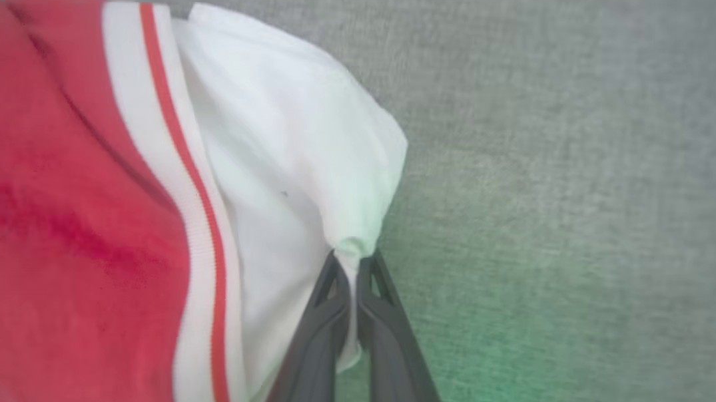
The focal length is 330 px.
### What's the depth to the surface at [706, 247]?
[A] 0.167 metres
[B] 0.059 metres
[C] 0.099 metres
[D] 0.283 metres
[C]

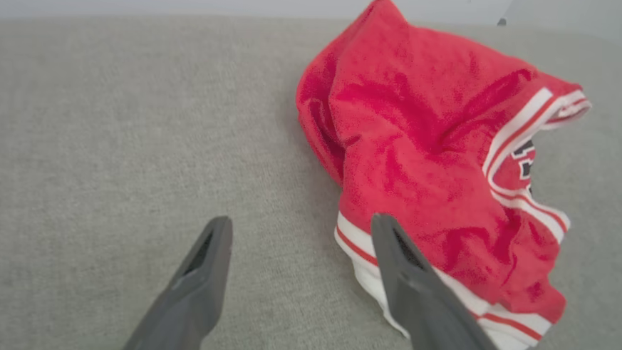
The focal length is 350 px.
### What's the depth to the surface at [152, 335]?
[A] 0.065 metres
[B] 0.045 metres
[A]

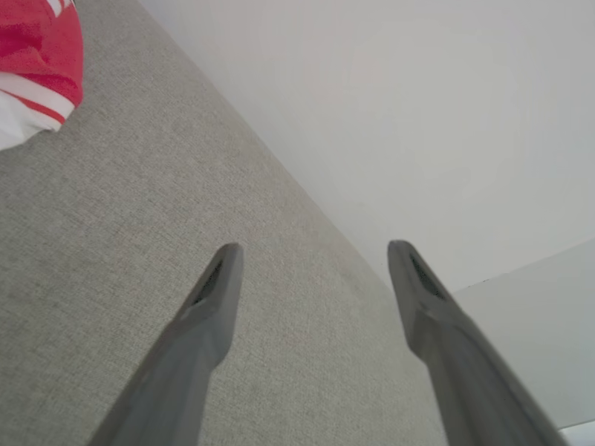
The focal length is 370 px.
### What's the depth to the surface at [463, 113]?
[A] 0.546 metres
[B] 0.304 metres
[A]

